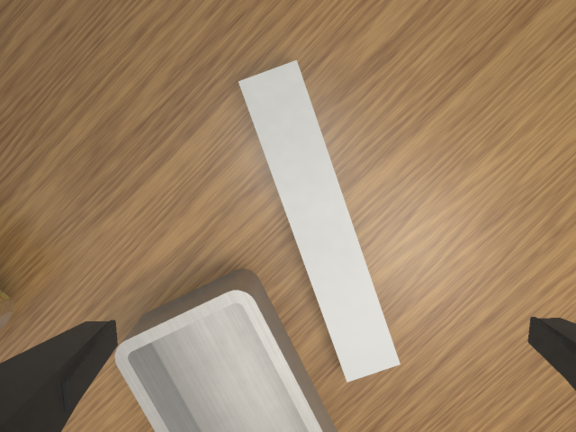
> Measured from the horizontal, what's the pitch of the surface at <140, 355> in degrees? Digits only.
90
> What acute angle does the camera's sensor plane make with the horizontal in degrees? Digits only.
9
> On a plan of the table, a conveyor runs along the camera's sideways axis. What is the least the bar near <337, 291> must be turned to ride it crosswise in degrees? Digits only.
16
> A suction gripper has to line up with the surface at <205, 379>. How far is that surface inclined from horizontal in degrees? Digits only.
0
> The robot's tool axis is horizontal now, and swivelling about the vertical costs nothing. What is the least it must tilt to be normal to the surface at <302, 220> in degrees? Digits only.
90
